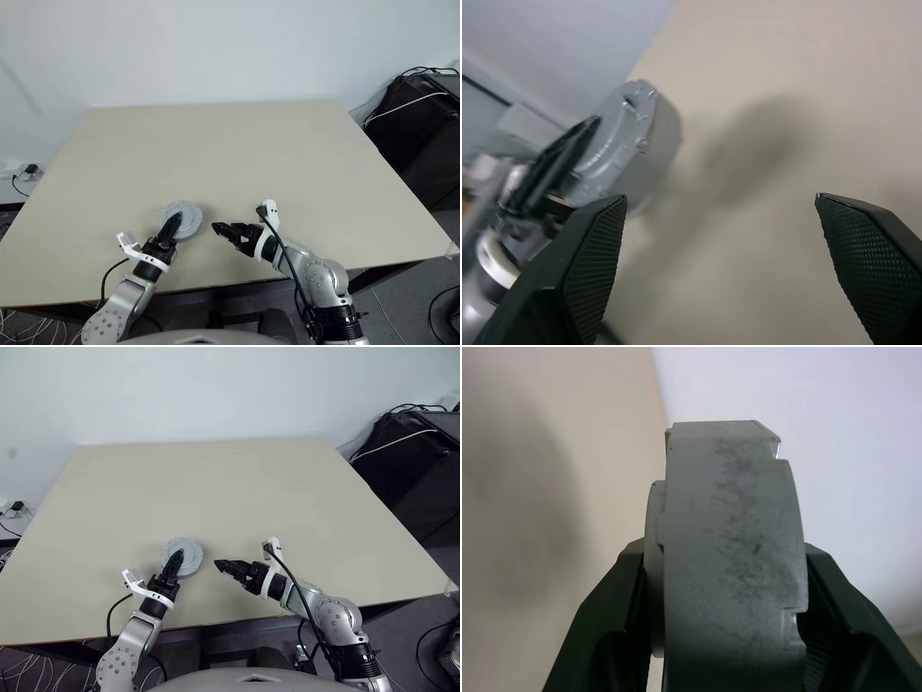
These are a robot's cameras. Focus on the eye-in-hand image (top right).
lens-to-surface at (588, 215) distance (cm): 7.6
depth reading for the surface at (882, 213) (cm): 7.5
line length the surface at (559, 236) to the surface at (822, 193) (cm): 8.4
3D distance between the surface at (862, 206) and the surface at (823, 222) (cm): 1.9
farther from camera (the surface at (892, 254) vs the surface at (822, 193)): surface at (822, 193)
